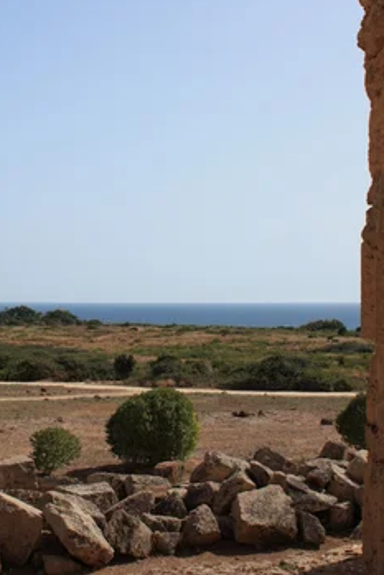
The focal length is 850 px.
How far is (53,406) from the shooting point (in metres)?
22.5

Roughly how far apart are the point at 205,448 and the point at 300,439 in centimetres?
237

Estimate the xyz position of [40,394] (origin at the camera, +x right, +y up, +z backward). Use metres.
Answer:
(-4.62, -3.26, -25.79)

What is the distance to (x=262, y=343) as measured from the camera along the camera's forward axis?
163 ft

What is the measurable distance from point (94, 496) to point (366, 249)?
387cm

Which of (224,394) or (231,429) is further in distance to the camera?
(224,394)

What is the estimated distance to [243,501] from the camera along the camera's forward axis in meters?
8.64

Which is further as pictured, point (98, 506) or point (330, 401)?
point (330, 401)

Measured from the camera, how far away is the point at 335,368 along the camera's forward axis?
108ft

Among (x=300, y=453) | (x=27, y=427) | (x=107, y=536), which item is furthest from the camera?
(x=27, y=427)

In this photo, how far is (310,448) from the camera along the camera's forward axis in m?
15.9

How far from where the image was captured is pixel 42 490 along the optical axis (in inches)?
381

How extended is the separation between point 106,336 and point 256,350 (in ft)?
50.2

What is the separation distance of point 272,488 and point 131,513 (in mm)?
1570

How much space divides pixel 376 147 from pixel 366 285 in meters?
1.15

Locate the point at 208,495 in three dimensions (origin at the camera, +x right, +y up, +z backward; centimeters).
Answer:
(17, -222, -925)

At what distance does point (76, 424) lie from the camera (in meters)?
19.3

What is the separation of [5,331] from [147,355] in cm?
2232

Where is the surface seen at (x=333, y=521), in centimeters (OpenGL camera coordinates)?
(147, -243, -909)

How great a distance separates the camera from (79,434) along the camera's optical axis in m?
17.9

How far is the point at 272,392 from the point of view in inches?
1069

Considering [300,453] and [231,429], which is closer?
[300,453]

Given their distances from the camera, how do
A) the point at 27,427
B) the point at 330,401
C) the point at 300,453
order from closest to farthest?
the point at 300,453
the point at 27,427
the point at 330,401
